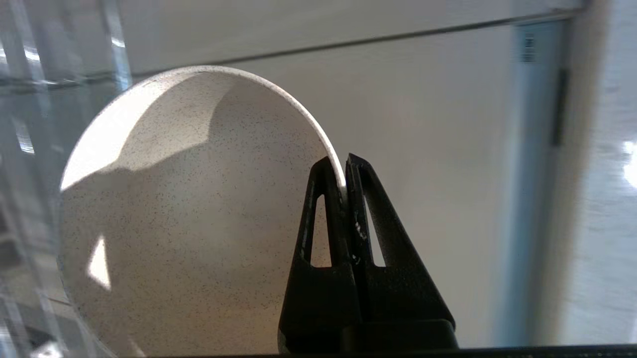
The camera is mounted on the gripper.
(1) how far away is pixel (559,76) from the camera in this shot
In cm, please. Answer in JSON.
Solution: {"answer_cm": 16.3}
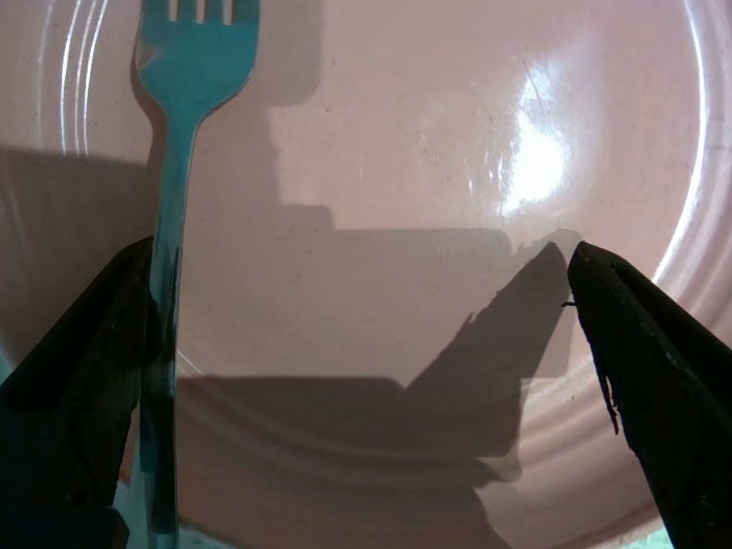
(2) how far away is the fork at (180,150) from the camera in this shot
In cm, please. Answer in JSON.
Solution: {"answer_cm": 10.7}
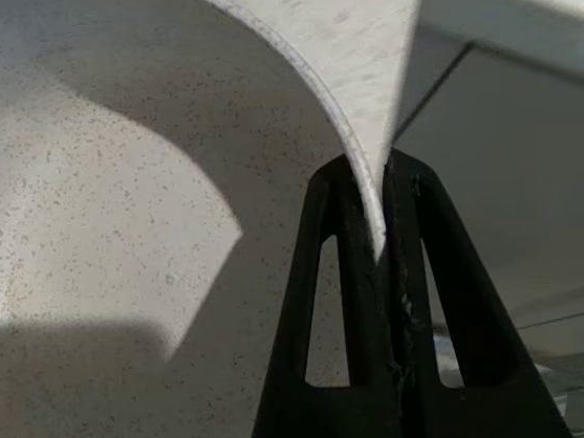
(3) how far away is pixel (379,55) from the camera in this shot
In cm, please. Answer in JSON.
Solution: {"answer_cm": 23.5}
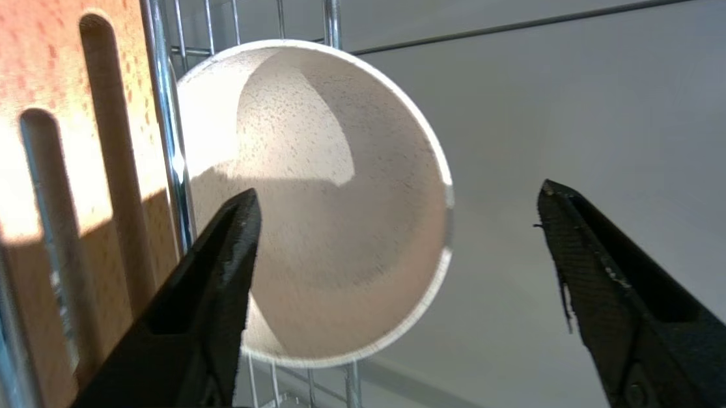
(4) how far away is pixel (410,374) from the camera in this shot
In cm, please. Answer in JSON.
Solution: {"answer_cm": 30.8}
